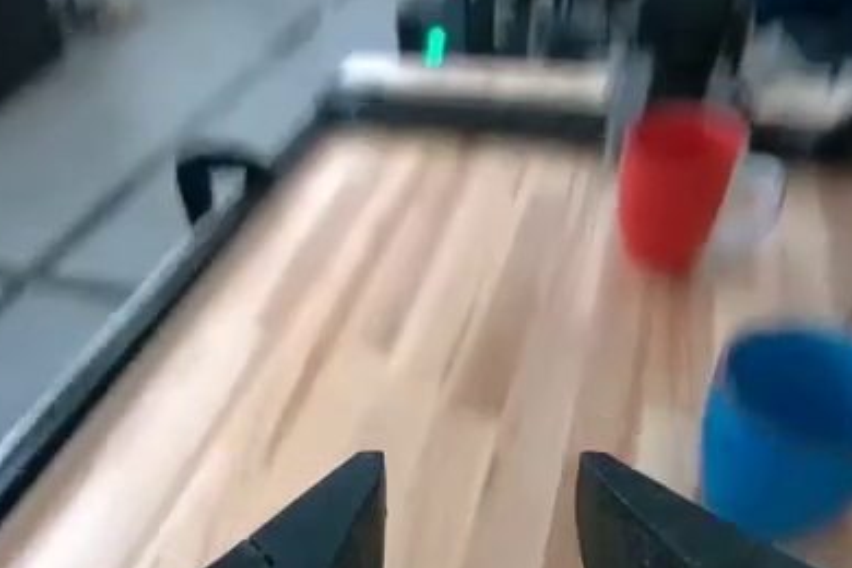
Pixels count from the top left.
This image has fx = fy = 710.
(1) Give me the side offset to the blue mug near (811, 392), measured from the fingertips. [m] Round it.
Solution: 0.19 m right.
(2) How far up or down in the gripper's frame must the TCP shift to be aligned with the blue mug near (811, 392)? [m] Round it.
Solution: 0.09 m down.
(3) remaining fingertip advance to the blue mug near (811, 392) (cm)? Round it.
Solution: 25 cm.
